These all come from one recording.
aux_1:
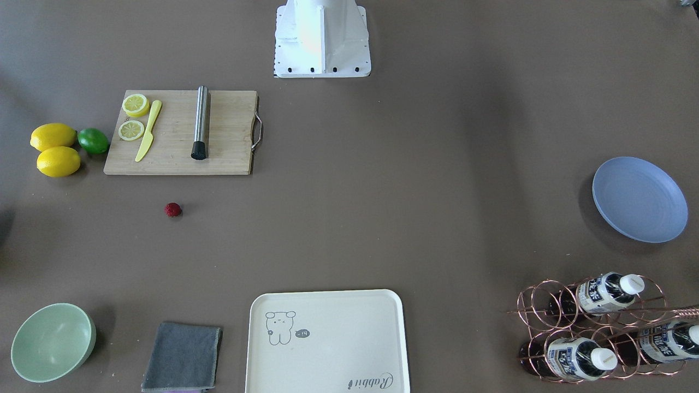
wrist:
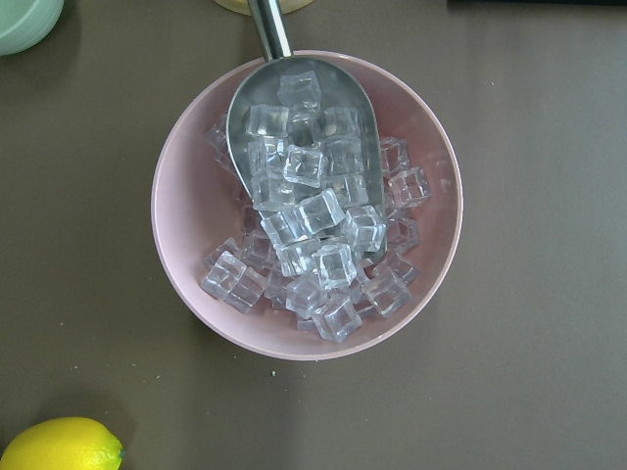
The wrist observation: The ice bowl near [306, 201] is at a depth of 29 centimetres.
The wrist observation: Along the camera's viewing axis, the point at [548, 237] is 37 centimetres out.
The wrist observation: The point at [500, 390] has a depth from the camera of 36 centimetres.
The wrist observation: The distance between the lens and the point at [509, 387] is 36 centimetres.
